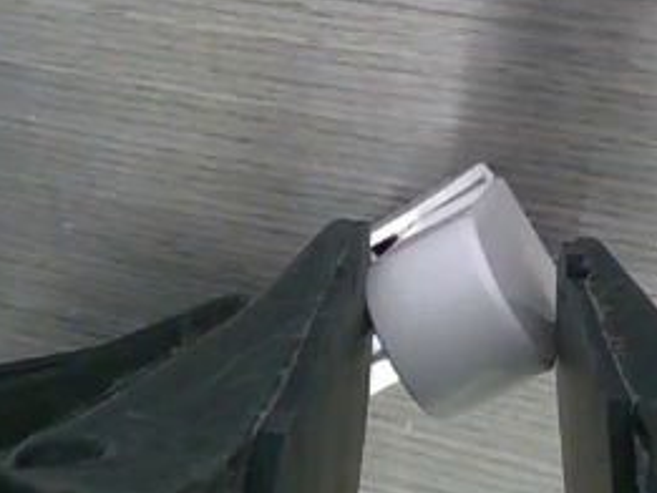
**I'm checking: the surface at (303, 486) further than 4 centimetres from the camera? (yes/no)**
yes

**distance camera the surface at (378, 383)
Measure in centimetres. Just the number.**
21.5

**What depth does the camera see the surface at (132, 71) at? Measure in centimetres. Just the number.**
22.0

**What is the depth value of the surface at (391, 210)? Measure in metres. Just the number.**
0.208

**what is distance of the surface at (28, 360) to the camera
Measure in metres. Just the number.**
0.232

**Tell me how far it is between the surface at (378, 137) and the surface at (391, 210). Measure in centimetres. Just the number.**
1.4

